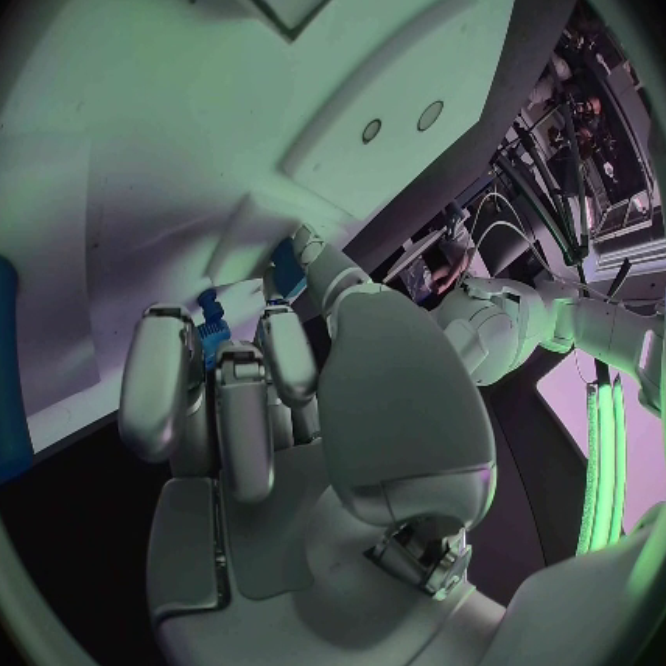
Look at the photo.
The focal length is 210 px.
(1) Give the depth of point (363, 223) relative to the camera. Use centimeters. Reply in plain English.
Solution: The distance between the lens and point (363, 223) is 20.8 centimeters.
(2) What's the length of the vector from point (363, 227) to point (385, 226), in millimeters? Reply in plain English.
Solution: In the real scene, point (363, 227) and point (385, 226) are separated by 86 millimeters, point to point.
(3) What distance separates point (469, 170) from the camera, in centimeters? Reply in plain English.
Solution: From the lens, point (469, 170) is about 31.4 centimeters away.
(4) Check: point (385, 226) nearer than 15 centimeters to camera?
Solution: No
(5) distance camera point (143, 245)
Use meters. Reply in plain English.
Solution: The range from the camera to point (143, 245) is 0.059 meters.
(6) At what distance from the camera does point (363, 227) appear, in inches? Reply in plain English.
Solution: The distance from the camera to point (363, 227) is 8.6 inches.
